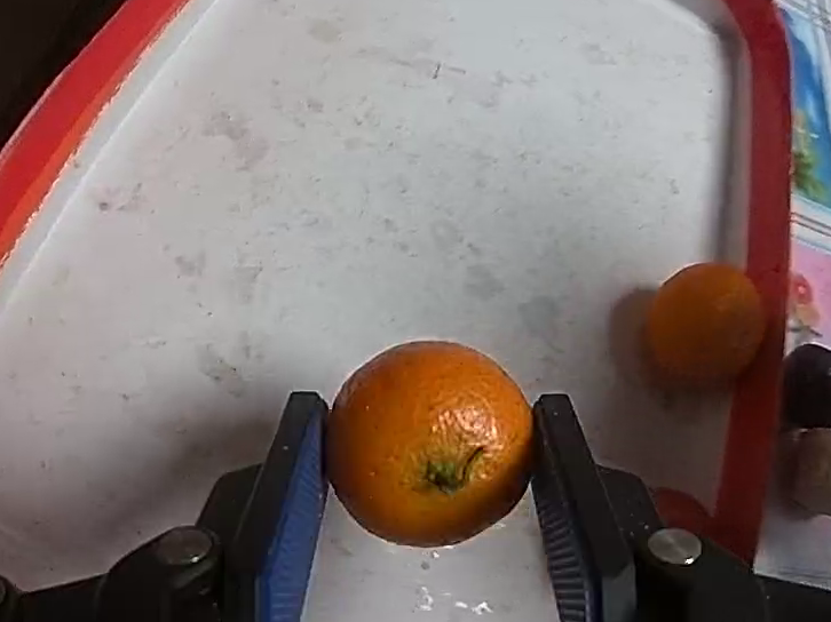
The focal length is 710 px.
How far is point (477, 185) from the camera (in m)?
0.206
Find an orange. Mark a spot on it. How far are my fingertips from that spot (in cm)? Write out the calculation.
Where the fingertips would meet: at (429, 414), depth ~ 13.1 cm
Orange: at (427, 455), depth ~ 9.9 cm
Ahead = object depth - fingertip depth = 9.9 - 13.1 = -3.2 cm
Right of the fingertips ~ 0.0 cm
Down from the fingertips ~ -0.2 cm
Total distance = sqrt(ahead**2 + right**2 + down**2) = sqrt((-3.2)**2 + 0.0**2 + (-0.2)**2) = 3.2 cm
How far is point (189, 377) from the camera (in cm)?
15.8
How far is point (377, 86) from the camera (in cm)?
21.1
